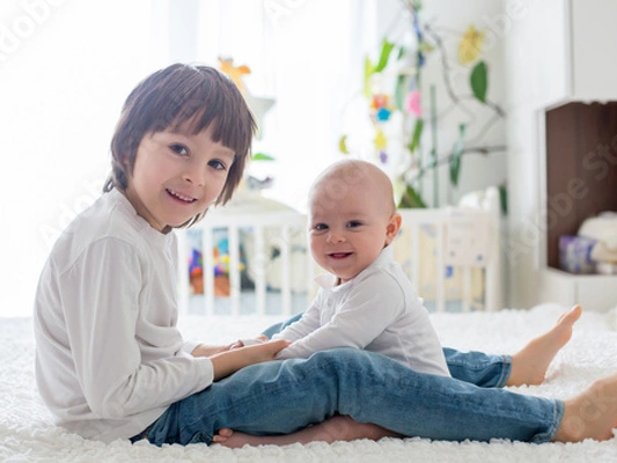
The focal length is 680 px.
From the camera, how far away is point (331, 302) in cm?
114

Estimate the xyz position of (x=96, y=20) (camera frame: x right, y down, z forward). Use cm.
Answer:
(-75, -74, 240)

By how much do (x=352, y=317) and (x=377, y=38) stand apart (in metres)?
2.08

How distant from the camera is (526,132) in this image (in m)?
2.55

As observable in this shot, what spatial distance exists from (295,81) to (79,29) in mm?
863

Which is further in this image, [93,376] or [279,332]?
[279,332]

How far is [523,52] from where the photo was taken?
2.58 metres

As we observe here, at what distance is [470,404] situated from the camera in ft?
3.07

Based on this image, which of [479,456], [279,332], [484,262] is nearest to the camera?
[479,456]

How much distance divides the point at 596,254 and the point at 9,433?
1.86 m

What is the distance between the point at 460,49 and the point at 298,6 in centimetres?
70

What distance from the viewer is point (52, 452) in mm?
898

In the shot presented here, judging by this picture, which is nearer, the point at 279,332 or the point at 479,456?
the point at 479,456

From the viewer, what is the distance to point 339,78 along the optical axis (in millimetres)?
2827

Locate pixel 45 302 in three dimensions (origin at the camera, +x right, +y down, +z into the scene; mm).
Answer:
(-370, 100, 961)

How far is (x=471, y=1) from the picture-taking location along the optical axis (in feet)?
9.46

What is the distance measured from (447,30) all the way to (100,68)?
1.44 m

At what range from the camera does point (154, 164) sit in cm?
96

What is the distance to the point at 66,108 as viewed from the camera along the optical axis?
7.74 ft

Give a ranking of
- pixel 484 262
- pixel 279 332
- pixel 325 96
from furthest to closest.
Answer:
pixel 325 96
pixel 484 262
pixel 279 332

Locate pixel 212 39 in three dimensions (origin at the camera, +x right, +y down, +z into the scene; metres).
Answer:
(-0.37, -0.75, 2.65)

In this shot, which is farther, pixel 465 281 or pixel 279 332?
pixel 465 281

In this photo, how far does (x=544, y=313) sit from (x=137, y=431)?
1.20m
